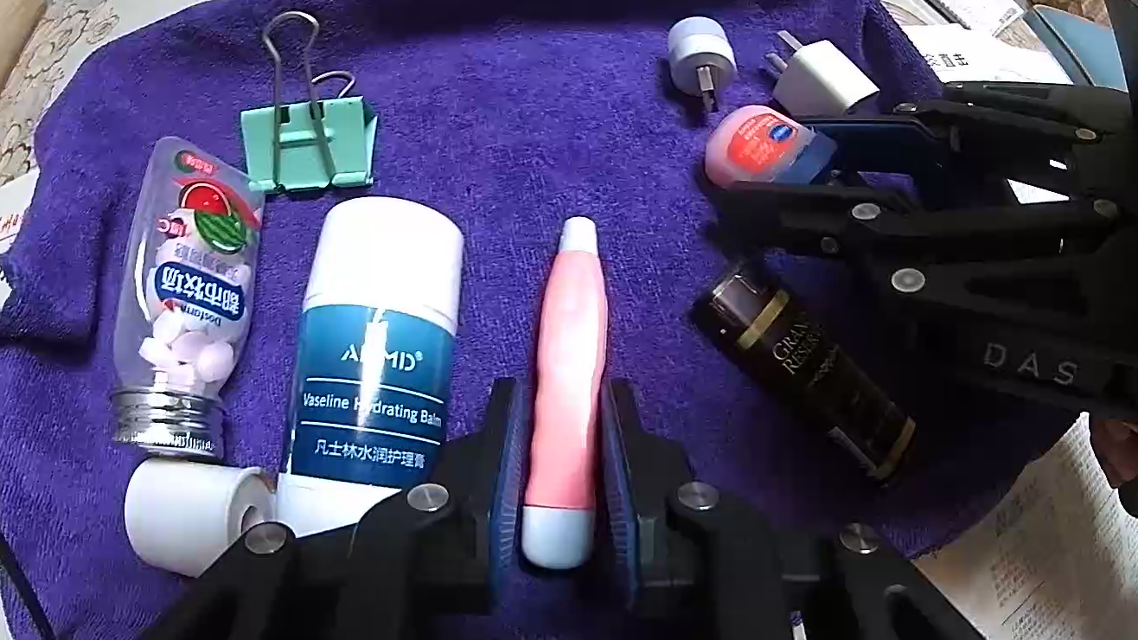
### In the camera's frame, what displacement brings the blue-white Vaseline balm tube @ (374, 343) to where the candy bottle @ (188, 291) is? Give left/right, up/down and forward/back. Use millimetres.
left 52 mm / up 8 mm / forward 7 mm

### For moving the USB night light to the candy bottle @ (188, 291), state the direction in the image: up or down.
down

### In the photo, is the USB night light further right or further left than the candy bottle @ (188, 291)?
right

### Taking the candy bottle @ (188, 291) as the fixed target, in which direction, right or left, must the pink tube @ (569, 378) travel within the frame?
left

